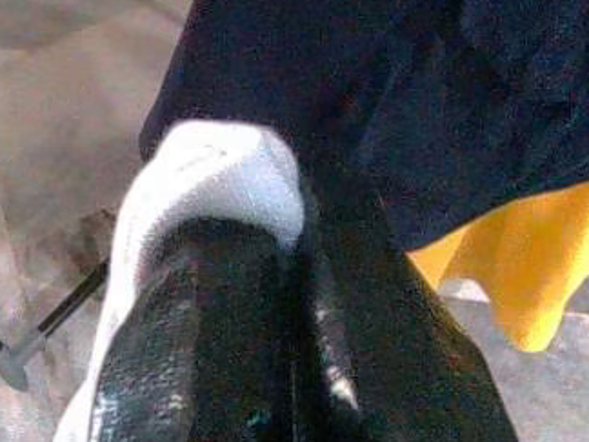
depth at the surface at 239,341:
6.3 cm
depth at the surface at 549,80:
27.6 cm
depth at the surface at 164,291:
6.7 cm
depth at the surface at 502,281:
62.8 cm
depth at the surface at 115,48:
97.6 cm
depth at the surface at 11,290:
78.2 cm
